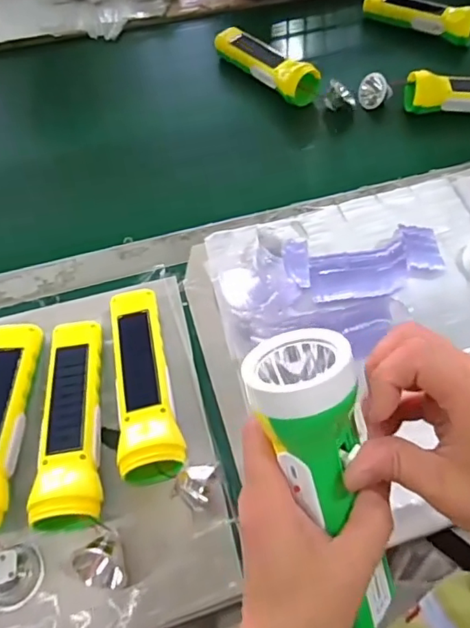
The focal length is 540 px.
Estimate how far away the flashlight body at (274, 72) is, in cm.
71.8
